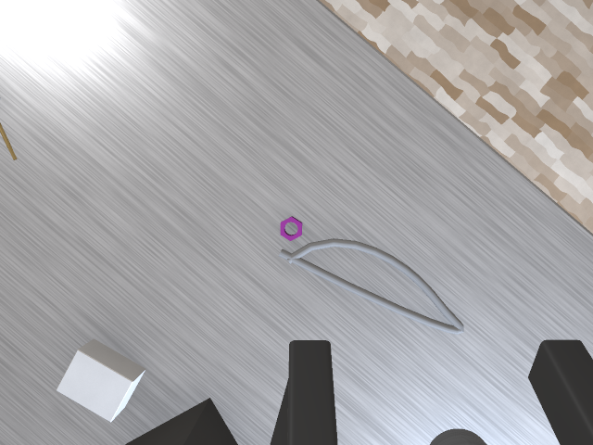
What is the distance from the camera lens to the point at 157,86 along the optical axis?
15.08 inches

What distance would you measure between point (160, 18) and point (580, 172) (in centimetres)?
102.0

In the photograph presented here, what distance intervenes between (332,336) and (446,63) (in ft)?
2.903

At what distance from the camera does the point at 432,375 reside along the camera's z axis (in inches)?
15.18

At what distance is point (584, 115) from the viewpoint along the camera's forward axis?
1086 millimetres

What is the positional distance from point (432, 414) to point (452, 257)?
124 mm

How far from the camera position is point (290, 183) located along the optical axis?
0.382 metres

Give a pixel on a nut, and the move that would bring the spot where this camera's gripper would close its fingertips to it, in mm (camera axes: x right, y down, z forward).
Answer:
(285,234), offset (-40, -24, 257)

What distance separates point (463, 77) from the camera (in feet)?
3.597

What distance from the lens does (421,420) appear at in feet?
1.275

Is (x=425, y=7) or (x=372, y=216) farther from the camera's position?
(x=425, y=7)

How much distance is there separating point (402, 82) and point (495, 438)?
0.281 meters

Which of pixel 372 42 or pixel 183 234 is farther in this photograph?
pixel 372 42

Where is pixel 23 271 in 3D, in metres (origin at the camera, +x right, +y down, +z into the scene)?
(-0.219, 0.039, 0.401)

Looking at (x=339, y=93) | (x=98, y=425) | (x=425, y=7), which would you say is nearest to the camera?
(x=339, y=93)

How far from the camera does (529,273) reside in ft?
1.230

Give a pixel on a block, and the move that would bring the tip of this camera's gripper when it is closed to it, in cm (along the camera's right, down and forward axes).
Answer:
[100, 379], offset (-17.9, 8.5, 25.6)

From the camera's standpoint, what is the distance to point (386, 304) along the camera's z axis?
14.85 inches

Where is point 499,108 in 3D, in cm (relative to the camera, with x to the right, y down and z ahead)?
(44.6, -24.9, 109.6)
